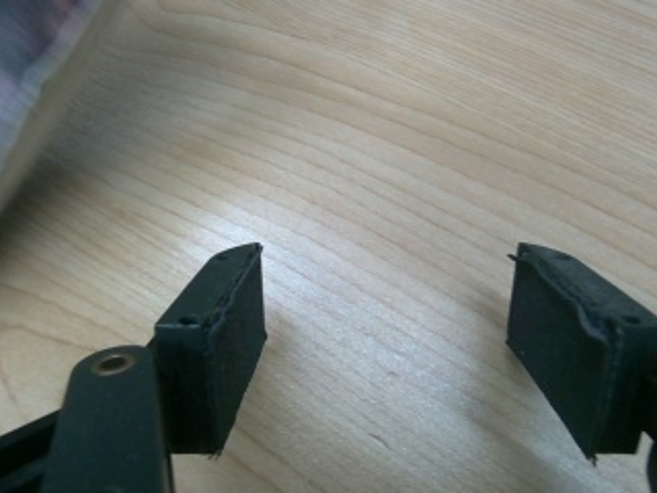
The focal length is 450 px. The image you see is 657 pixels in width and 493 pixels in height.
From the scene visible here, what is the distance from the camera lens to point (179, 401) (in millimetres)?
67

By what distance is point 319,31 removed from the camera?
16.2cm

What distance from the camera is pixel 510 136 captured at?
0.137 m

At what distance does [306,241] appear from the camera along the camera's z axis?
5.01 inches

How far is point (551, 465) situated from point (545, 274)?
49 millimetres

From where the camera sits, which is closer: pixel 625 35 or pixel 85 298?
pixel 85 298

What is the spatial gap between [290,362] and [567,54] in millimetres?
137

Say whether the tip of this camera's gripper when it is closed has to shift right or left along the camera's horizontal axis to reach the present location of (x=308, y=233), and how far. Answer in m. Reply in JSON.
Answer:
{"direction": "left", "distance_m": 0.020}

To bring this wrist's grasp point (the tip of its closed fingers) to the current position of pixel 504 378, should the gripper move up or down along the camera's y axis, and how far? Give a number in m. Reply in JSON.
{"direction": "down", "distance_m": 0.026}

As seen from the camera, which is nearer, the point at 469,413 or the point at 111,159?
the point at 469,413

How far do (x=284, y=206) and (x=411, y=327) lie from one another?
0.051 m

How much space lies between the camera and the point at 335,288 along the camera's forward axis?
121 mm

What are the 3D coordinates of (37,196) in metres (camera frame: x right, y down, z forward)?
(-0.090, -0.016, 0.142)

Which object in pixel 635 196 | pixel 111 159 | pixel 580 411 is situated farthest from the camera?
pixel 111 159

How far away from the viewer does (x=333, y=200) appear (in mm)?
132

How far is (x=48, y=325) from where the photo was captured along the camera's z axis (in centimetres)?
12.3

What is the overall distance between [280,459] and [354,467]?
0.017 meters

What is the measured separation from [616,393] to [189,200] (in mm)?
117

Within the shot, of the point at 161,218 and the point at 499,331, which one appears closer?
the point at 499,331

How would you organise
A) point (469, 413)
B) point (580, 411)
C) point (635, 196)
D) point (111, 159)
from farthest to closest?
point (111, 159), point (635, 196), point (469, 413), point (580, 411)

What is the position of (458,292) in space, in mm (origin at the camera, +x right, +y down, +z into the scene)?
(35, 12, 117)

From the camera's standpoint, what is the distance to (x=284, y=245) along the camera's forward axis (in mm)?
128

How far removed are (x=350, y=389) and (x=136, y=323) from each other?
6.0cm

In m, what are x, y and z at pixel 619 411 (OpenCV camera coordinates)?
(0.043, 0.025, 0.064)

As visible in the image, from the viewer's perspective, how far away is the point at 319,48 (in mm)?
158

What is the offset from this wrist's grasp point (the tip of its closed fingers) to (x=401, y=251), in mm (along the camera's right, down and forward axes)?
(6, -5, 12)

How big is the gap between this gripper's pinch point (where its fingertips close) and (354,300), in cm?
1.3
